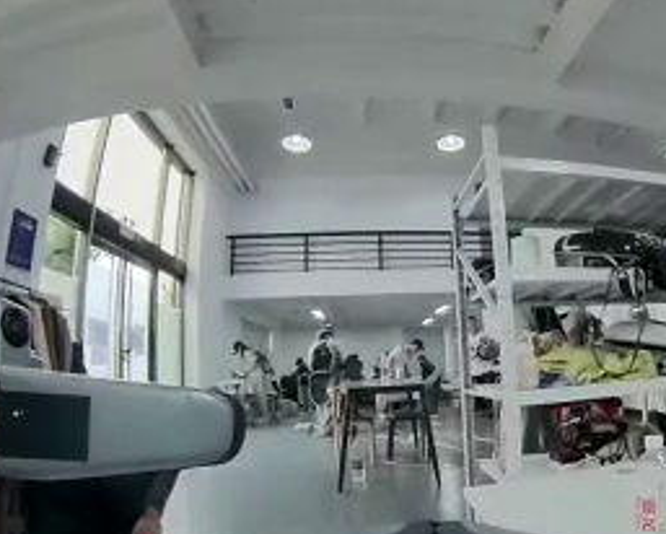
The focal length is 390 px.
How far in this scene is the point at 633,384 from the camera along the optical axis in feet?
3.507

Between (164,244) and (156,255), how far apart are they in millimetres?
623

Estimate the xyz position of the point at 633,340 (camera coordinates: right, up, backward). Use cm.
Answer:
(125.4, -28.2, -130.9)

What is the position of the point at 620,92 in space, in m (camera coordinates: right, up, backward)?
(1.675, 1.159, -1.926)

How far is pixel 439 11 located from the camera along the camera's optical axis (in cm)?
188.2

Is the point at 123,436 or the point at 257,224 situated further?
the point at 257,224

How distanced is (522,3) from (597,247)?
54.20 inches

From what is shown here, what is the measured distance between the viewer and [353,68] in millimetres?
2065

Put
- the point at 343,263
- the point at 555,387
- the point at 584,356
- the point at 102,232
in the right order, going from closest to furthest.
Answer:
1. the point at 555,387
2. the point at 584,356
3. the point at 102,232
4. the point at 343,263

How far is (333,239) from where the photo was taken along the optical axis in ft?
23.840

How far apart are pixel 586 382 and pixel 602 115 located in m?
1.825

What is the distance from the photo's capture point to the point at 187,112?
5.884m

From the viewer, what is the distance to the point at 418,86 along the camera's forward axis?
207.5 cm

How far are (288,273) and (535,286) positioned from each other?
19.780 feet

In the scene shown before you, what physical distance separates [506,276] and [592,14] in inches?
56.11

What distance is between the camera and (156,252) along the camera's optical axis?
19.620 feet

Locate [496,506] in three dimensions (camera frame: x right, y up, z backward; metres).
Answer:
(0.392, -0.607, -0.809)

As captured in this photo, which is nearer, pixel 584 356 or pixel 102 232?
pixel 584 356

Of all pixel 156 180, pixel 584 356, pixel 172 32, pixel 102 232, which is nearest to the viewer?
pixel 584 356

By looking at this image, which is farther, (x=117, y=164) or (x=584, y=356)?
(x=117, y=164)

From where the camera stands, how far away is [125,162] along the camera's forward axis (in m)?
5.426

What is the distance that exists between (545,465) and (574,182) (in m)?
1.216

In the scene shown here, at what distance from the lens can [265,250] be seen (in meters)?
7.345
